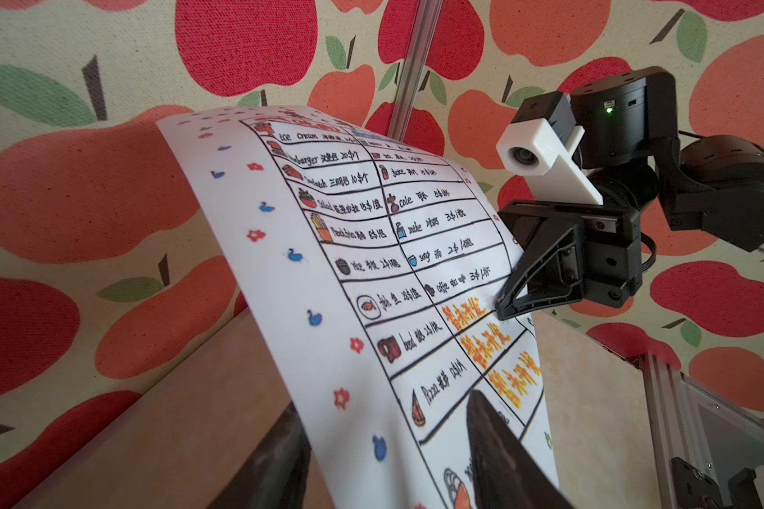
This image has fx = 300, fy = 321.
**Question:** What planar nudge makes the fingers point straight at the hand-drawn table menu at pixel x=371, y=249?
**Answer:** left 1.0 cm / up 1.5 cm

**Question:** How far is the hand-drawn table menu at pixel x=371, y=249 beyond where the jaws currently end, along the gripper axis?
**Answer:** 6.7 cm

